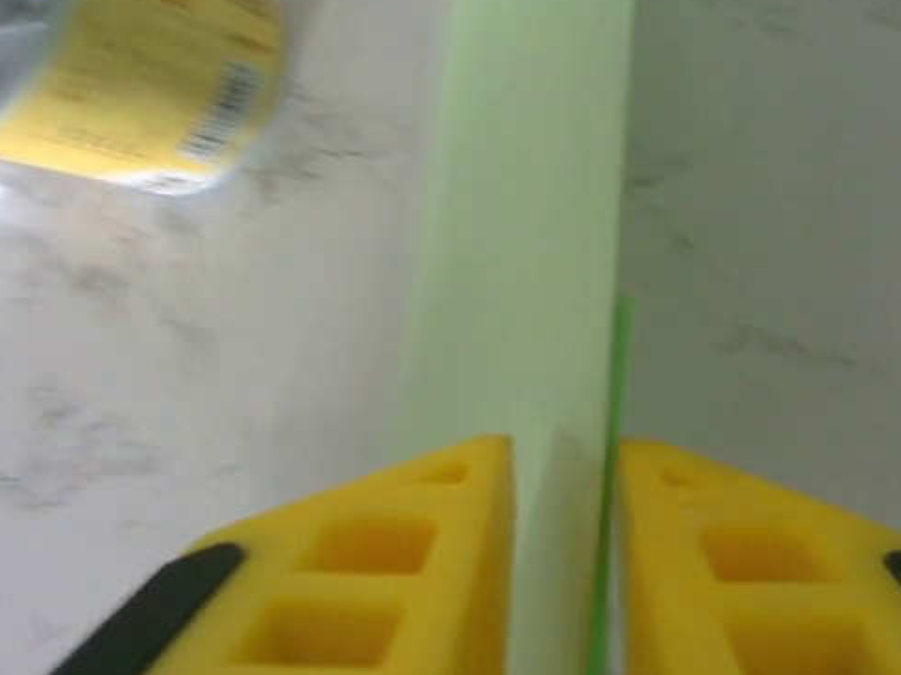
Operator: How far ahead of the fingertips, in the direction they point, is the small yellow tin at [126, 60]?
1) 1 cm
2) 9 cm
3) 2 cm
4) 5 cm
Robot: 2) 9 cm
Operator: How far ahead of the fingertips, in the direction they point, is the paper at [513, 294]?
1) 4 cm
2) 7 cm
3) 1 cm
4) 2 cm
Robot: 2) 7 cm
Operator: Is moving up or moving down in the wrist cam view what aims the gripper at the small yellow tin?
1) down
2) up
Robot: 2) up
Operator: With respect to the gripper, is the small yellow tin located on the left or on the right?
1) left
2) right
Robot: 1) left
